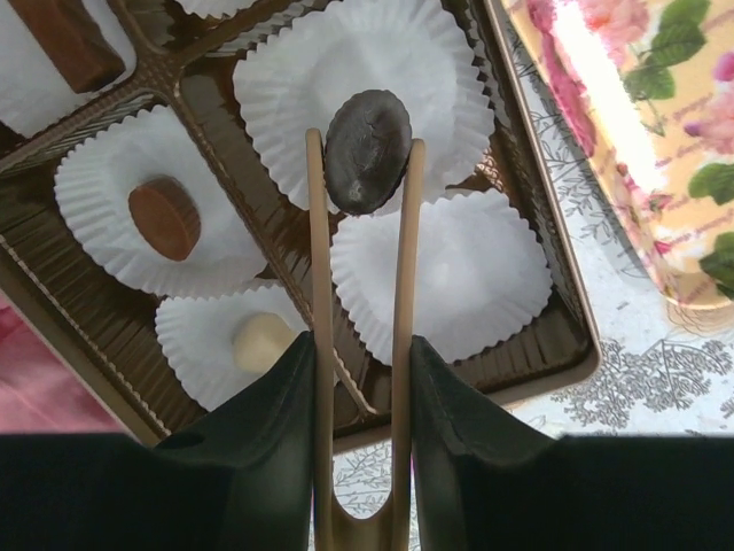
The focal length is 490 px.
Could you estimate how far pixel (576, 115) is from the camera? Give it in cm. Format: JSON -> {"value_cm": 18.0}
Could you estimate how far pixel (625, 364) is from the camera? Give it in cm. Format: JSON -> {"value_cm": 24.4}
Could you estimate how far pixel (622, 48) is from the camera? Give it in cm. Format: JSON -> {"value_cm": 17.7}
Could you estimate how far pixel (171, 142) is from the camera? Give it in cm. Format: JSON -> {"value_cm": 21.1}
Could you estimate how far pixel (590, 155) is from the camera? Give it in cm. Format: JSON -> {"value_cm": 18.1}
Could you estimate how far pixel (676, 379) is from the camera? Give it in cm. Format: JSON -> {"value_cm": 24.5}
